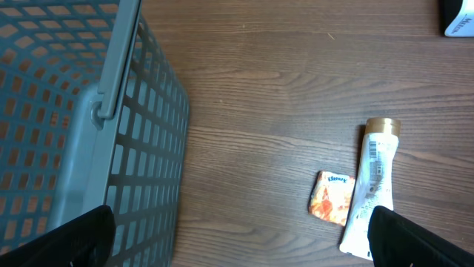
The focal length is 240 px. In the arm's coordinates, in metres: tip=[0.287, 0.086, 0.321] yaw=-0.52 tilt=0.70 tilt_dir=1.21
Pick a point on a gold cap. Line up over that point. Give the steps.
Gold cap: pixel (386, 125)
Where the gripper would land: (263, 199)
Offset right in the picture ≈ 0.186 m
Offset up in the picture ≈ 0.109 m
Picture right, in the arm's axes = (cos(yaw), sin(yaw)) = (cos(-0.52), sin(-0.52)) = (0.868, -0.497)
Picture up, in the arm's axes = (-sin(yaw), cos(yaw)) = (0.497, 0.868)
Move = offset right * picture right + offset up * picture up = 0.186 * (0.868, -0.497) + 0.109 * (0.497, 0.868) = (0.216, 0.002) m
Goal = tip + move = (0.287, 0.086) + (0.216, 0.002) = (0.503, 0.088) m
Distance to move = sqrt(0.216^2 + 0.002^2) = 0.216 m
Already lined up (within 0.02 m)? 0.216 >= 0.02, so no
